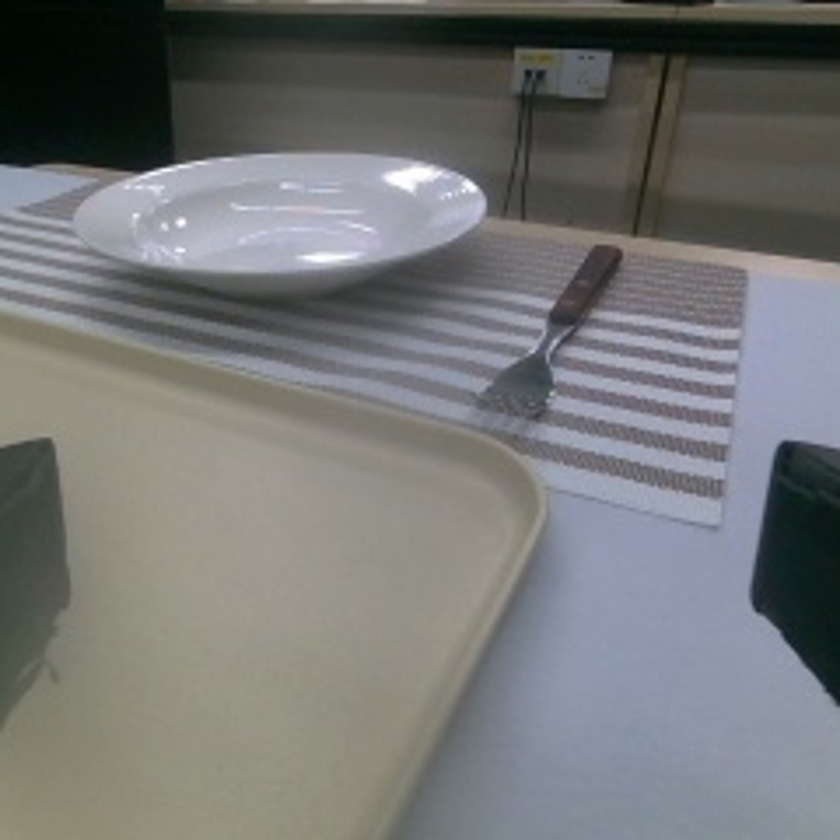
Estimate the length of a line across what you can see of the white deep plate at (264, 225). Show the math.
Real size ≈ 19.2 cm
Edge pixels: (75, 225), (474, 225)
Apparent size = 474 - 75 = 399 px
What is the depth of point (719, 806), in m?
0.149
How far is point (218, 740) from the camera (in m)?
0.160
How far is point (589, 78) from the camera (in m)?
1.349
